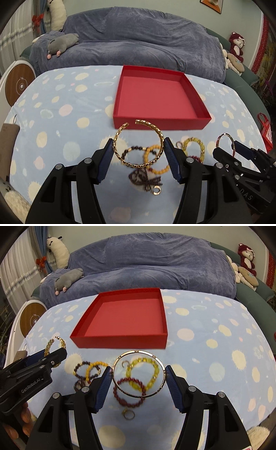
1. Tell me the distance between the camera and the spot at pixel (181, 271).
Roughly 79.6 centimetres from the viewpoint.
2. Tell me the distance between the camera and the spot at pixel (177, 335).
Roughly 26.4 centimetres from the viewpoint.
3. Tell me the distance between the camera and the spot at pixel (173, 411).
Roughly 15.5 centimetres from the viewpoint.
